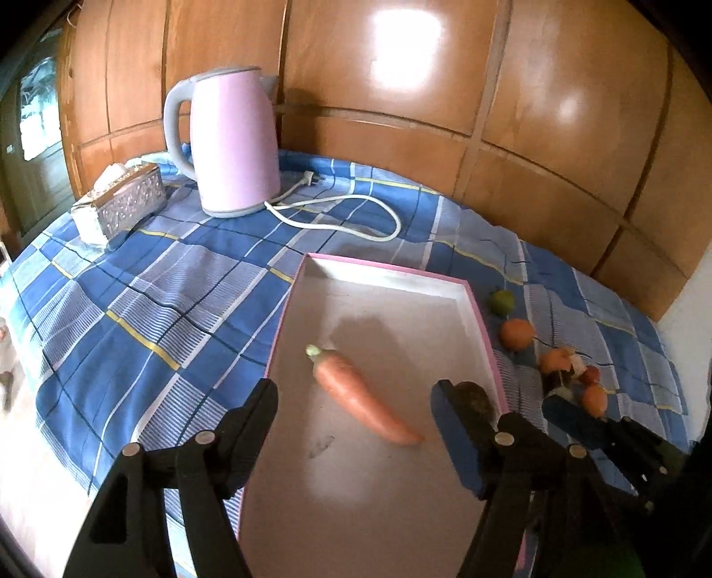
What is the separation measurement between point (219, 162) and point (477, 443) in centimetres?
43.0

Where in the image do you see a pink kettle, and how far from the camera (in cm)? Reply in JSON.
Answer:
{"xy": [236, 142], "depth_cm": 31.3}

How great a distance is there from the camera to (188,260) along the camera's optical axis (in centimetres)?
30.4

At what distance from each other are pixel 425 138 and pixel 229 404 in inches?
19.67

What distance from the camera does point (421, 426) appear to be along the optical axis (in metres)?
0.200

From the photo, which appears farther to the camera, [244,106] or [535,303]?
[535,303]

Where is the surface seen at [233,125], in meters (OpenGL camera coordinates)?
(-0.168, 0.260, -0.293)

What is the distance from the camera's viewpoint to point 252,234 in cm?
35.2

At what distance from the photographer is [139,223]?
361 mm

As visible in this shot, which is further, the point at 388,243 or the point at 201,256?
the point at 388,243

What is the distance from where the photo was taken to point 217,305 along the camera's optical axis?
10.21 inches

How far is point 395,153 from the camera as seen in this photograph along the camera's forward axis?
1.466 ft

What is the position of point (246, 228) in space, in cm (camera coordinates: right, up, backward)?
(-15.5, 11.8, -36.3)

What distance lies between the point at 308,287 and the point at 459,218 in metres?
0.319

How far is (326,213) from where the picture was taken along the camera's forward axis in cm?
41.3

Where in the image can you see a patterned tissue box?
[125, 200]

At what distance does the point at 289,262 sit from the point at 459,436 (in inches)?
11.06

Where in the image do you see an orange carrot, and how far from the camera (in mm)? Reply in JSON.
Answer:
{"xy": [361, 400], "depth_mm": 183}

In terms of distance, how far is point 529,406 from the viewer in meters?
0.219
